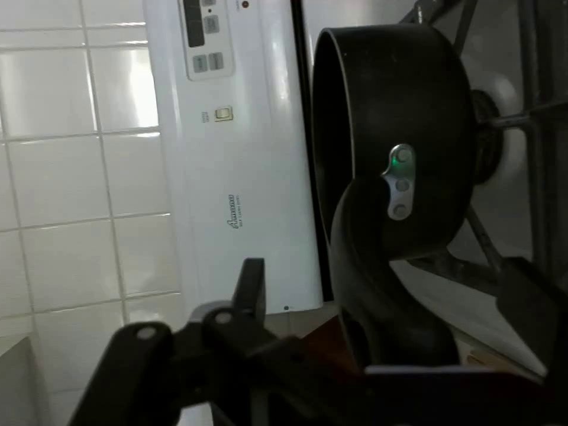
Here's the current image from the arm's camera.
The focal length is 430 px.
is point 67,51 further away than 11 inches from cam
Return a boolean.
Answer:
True
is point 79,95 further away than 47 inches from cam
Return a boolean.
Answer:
False
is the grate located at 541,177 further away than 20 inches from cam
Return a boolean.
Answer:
False
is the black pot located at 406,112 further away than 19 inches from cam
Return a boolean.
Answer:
False
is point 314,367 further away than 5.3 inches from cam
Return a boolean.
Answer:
False
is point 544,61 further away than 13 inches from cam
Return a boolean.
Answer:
False
